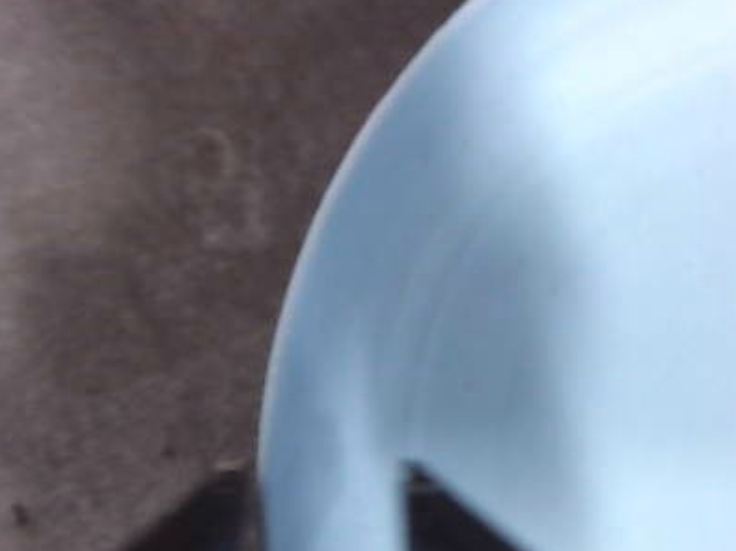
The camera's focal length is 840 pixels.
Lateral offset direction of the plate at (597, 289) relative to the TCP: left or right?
Right
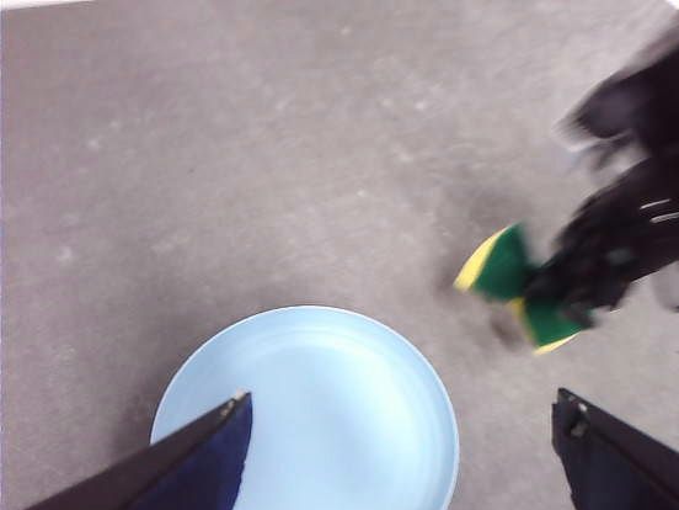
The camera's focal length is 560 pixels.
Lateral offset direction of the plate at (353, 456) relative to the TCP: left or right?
Left
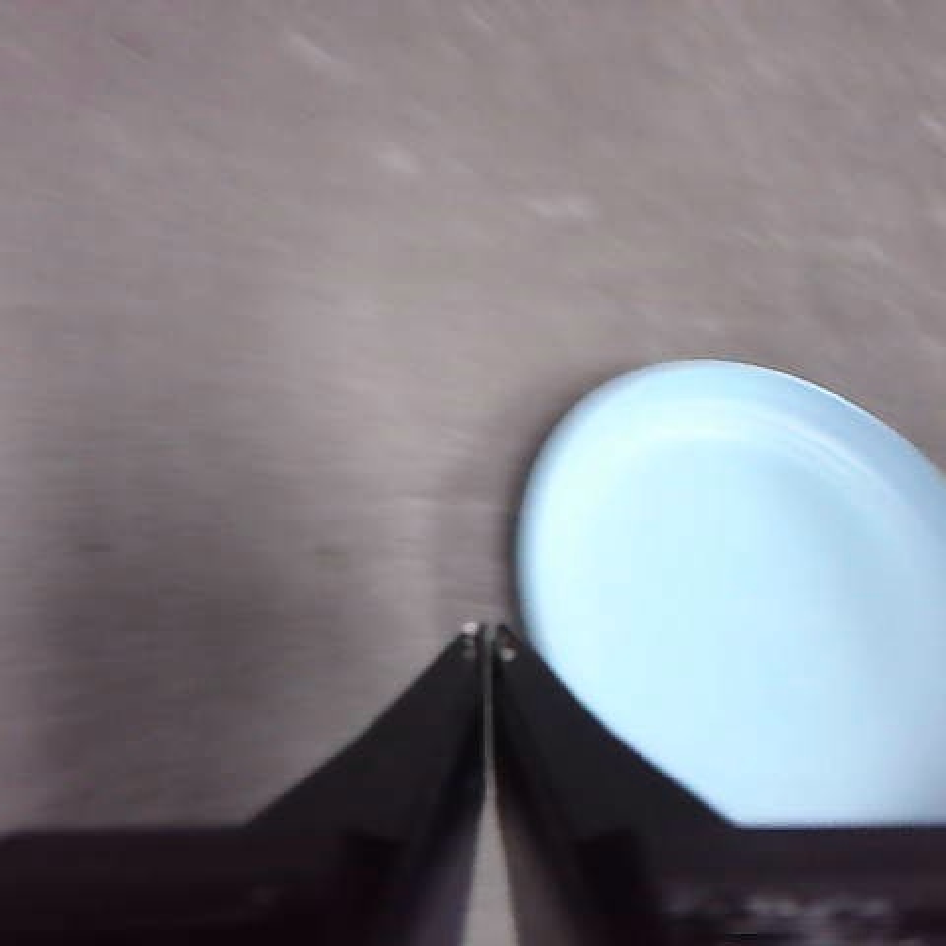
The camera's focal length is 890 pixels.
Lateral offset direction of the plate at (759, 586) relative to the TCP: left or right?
Right
